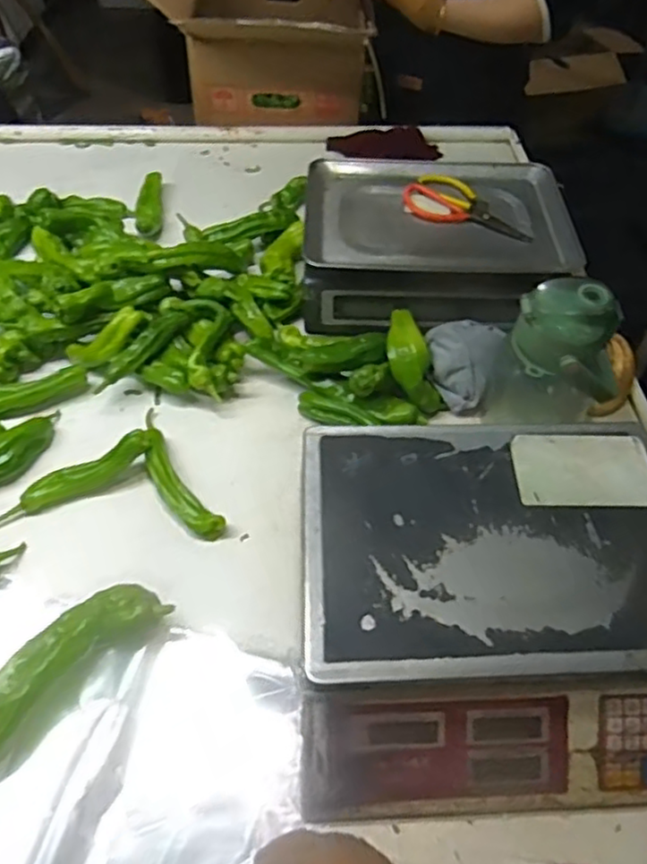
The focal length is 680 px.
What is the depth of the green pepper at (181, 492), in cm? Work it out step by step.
Edge pixels: (146, 419), (225, 535)
Physical size ≈ 14.9 cm
Apparent size = √((225 - 146)² + (535 - 419)²) = 140 px
Distance = focal length · physical size / apparent size = 680 · 14.9 / 140 = 72.4 cm
